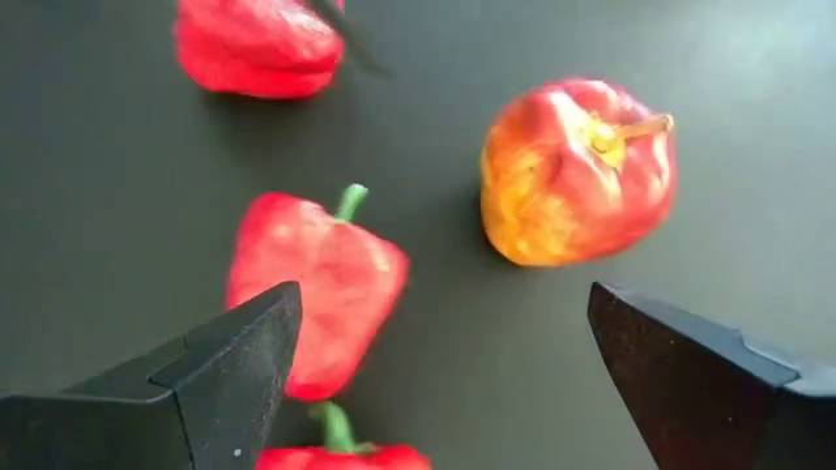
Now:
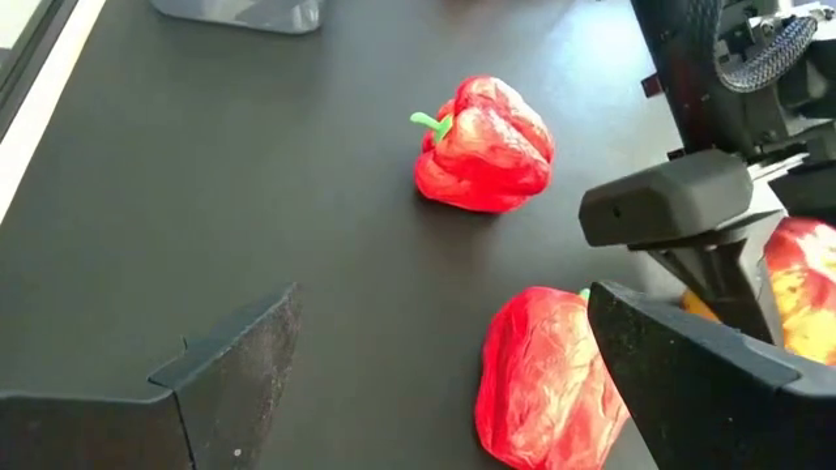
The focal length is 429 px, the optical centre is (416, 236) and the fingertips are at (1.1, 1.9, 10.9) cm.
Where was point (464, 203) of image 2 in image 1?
[251, 90]
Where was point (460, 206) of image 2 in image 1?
[251, 95]
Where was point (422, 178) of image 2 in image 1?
[188, 66]
